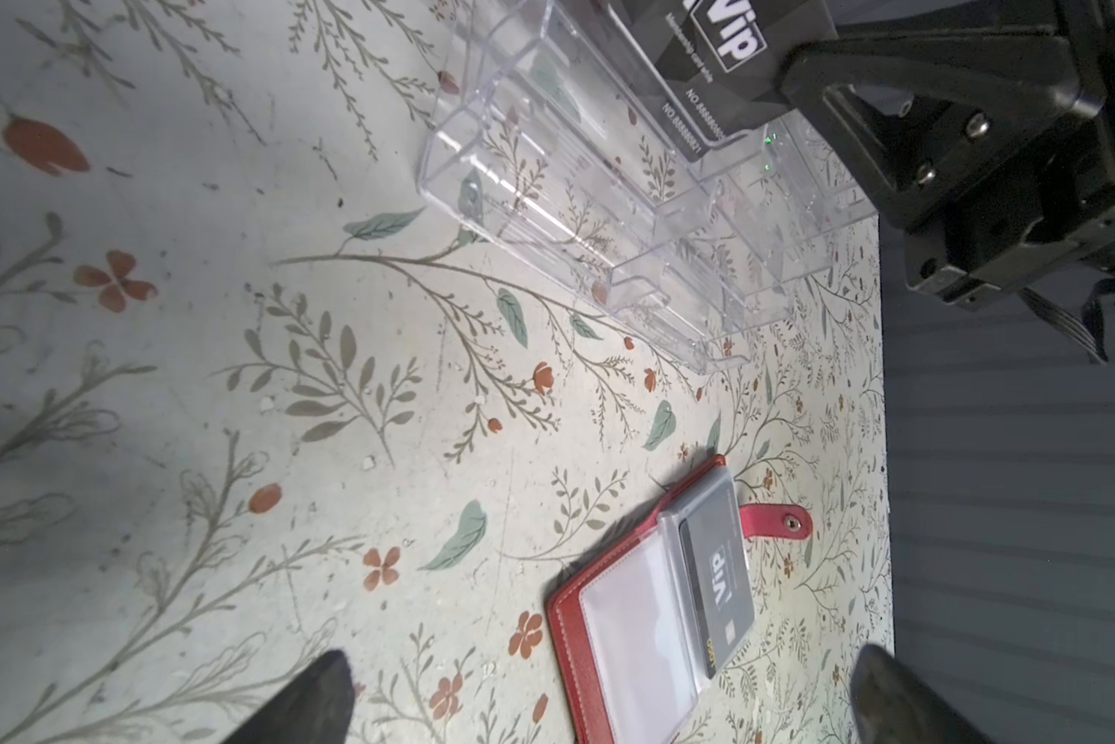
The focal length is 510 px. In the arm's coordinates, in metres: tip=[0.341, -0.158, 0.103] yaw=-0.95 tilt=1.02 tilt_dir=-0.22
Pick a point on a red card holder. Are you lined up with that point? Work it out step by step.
Red card holder: pixel (785, 522)
Spot straight below the gripper: (375, 596)
Gap right in the image ≈ 0.244 m
Gap up in the image ≈ 0.000 m
Image right, in the arm's axes = (cos(yaw), sin(yaw)) = (cos(-0.95), sin(-0.95)) = (0.582, -0.813)
Image up, in the arm's axes = (-sin(yaw), cos(yaw)) = (0.813, 0.582)
Move = gap right × image right + gap up × image up = 0.244 × (0.582, -0.813) + 0.000 × (0.813, 0.582) = (0.142, -0.198) m
Goal = tip + move = (0.341, -0.158) + (0.142, -0.198) = (0.483, -0.356) m
Distance to move = √(0.142² + (-0.198)²) = 0.244 m
Lined up (within 0.02 m)? 0.244 ≥ 0.02, so no
